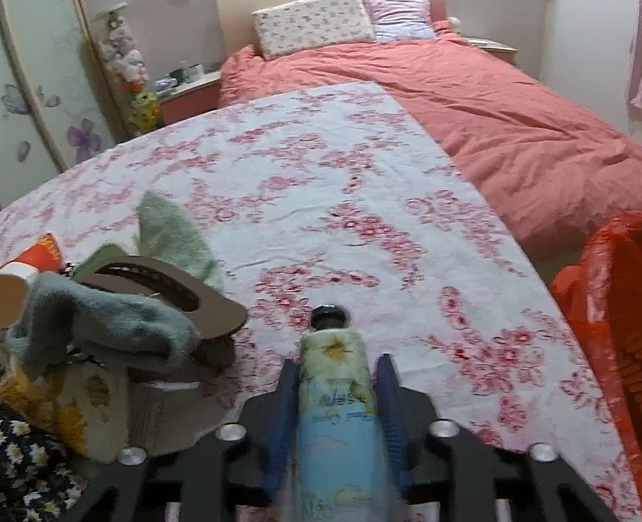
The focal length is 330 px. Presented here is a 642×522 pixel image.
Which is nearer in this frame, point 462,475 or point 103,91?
point 462,475

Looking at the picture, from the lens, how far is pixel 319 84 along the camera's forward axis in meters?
1.176

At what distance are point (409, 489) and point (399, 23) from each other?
2.260 meters

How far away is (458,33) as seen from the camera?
1.897m

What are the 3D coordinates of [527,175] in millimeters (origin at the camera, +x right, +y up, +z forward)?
(438, 192, 602)

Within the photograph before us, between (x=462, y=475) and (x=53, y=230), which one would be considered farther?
(x=53, y=230)

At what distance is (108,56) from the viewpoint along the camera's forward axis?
1455 millimetres

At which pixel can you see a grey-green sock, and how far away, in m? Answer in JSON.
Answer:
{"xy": [111, 329], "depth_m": 0.091}

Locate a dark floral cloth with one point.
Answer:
[19,481]

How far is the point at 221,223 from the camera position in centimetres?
20.6

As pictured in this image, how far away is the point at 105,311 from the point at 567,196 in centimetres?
75.1

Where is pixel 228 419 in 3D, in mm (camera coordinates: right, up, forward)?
(-38, -62, 119)

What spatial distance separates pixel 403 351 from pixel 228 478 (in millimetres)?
89

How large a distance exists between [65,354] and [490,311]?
0.615 ft

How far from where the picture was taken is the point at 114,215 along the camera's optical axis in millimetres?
242

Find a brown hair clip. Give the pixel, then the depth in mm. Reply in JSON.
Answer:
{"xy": [166, 291], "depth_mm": 135}

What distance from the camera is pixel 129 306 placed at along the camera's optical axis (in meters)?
0.096

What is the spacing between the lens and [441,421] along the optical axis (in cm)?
7.4

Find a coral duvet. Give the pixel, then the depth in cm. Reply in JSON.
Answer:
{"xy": [502, 112], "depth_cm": 87.3}

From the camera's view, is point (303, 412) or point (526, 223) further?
point (526, 223)

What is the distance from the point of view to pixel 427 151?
0.234m
